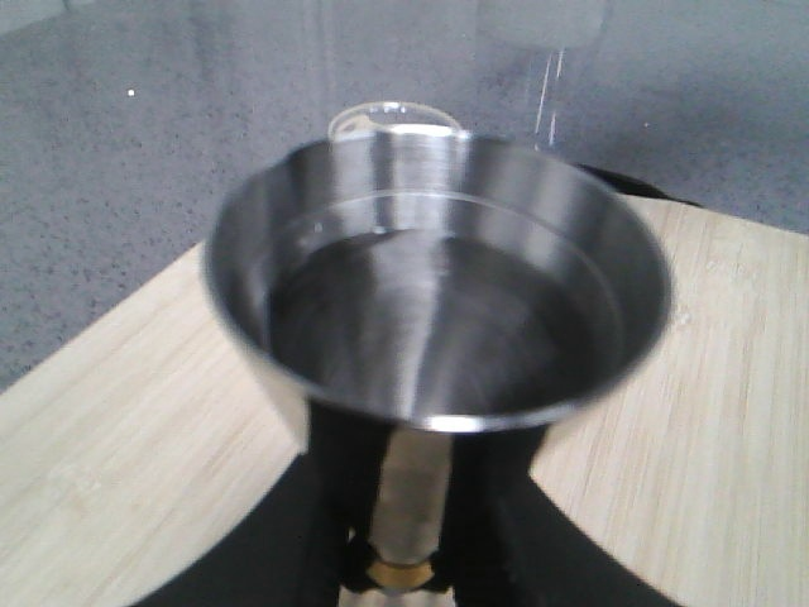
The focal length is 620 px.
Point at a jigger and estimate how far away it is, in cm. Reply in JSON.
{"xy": [431, 290], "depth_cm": 11.8}
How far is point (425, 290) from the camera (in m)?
0.12
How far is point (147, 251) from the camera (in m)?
0.29
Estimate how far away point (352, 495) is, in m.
0.08
